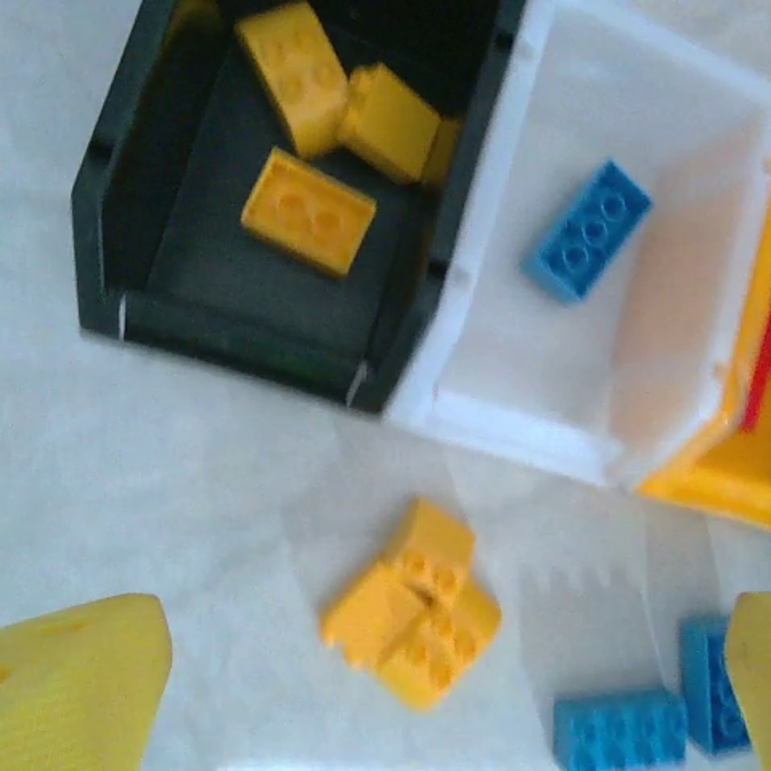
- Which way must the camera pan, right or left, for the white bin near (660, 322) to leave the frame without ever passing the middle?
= left
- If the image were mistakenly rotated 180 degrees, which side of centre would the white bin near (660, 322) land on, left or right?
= left
